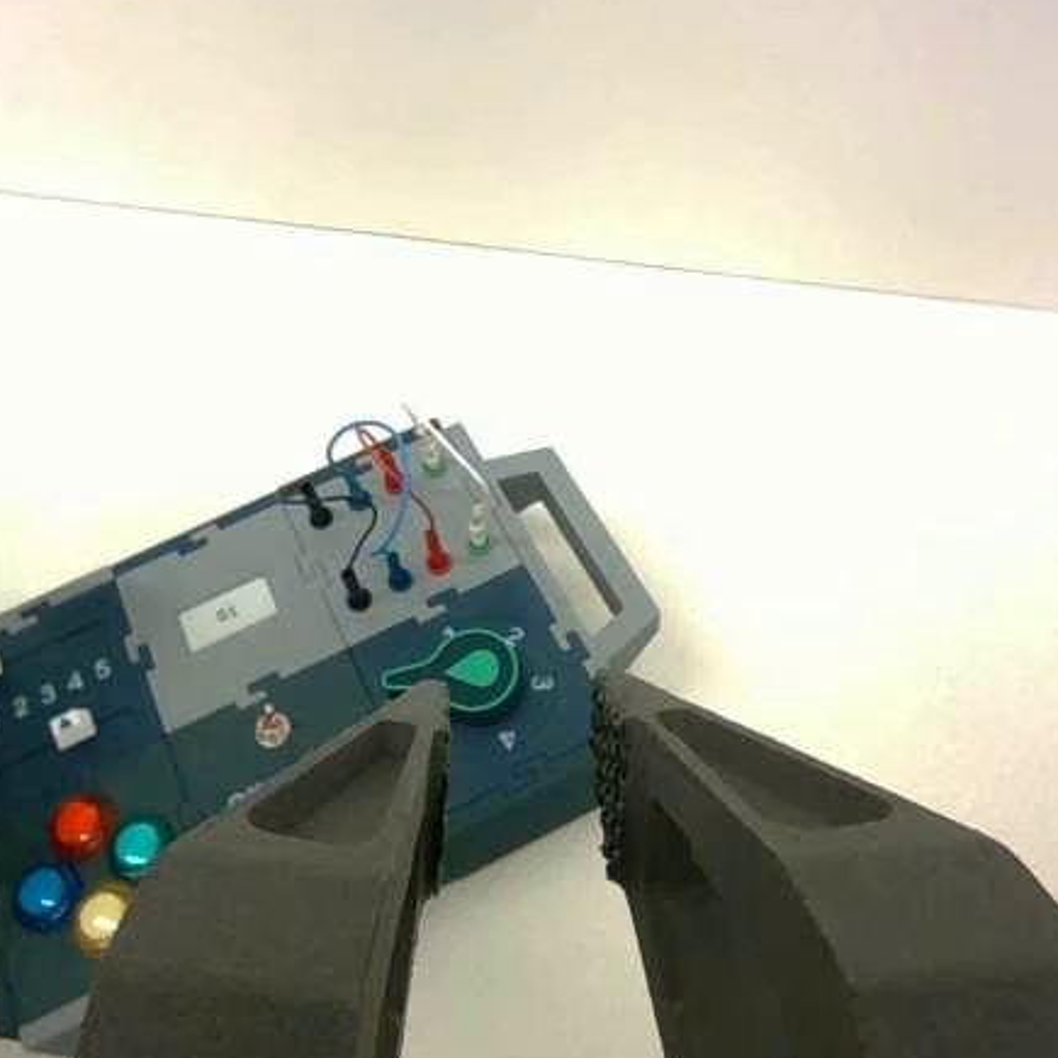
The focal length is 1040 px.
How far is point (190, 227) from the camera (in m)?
0.84
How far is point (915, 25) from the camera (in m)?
0.57
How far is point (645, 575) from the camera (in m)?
0.62
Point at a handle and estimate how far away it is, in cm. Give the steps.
Position in the image: (531, 475)
Edges: (528, 453), (633, 659)
Span in the image = √((633 − 528)² + (659 − 453)²) = 231 px
Physical span ≈ 12.6 cm
Distance from the camera = focal length × physical span ÷ span in the image = 1040 × 12.6 ÷ 231 = 56.7 cm
